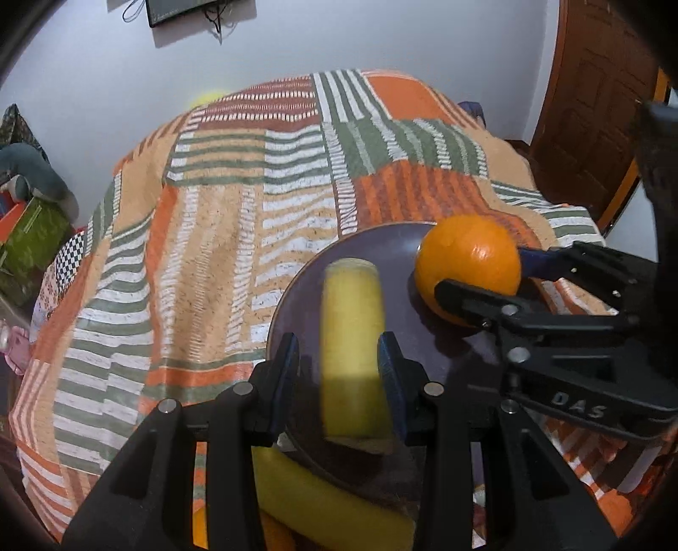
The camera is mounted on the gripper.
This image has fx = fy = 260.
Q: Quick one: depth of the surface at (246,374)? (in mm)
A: It's 150 mm away.
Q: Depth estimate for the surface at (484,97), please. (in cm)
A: Somewhere near 114 cm.
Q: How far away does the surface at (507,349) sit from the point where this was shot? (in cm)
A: That's 7 cm.
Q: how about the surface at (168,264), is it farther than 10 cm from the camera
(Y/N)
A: Y
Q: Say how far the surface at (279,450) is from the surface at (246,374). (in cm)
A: The distance is about 5 cm.
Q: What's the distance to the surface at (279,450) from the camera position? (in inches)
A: 5 in, roughly.
